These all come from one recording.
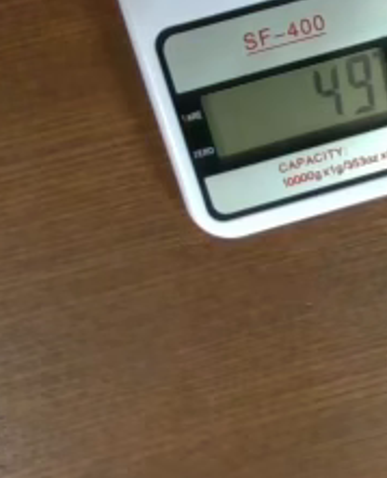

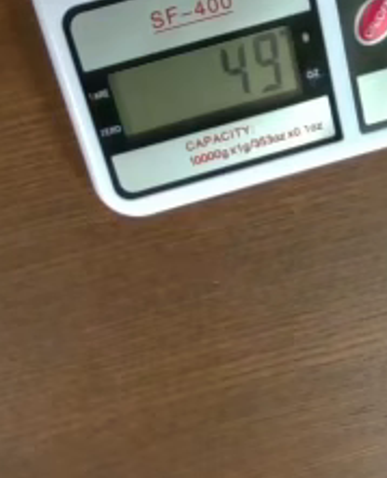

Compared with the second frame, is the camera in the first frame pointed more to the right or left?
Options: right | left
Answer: left
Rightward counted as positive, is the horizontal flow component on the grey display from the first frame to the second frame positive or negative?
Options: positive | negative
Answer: negative
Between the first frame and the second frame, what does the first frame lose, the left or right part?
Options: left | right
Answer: right
